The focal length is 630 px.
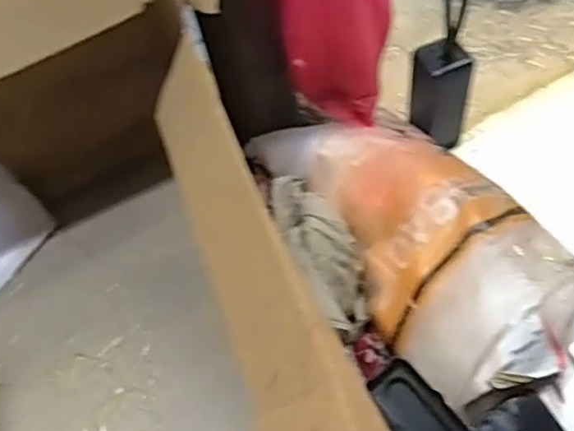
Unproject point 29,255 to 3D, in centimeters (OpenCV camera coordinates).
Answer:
(-29.6, 5.0, 76.0)

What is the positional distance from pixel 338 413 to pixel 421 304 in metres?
0.23

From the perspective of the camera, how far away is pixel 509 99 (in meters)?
0.82

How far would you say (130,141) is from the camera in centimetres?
75.4

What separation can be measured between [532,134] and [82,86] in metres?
0.53

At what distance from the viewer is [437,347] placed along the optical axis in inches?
21.23

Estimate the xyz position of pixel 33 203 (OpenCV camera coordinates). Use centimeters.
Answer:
(-29.1, -1.0, 76.6)

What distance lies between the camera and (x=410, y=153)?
0.60m

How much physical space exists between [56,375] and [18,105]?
287 millimetres

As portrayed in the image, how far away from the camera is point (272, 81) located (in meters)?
0.65

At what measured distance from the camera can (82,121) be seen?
0.73 metres

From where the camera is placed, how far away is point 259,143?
27.47 inches

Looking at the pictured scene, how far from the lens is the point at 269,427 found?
0.39 m

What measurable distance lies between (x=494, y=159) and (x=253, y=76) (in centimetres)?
30.7

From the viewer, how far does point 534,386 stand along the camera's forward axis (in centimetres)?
57.5

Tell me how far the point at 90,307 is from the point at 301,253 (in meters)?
0.27

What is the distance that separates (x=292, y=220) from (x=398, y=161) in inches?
4.65

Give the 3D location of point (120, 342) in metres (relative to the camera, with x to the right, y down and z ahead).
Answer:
(-0.173, 0.136, 0.667)
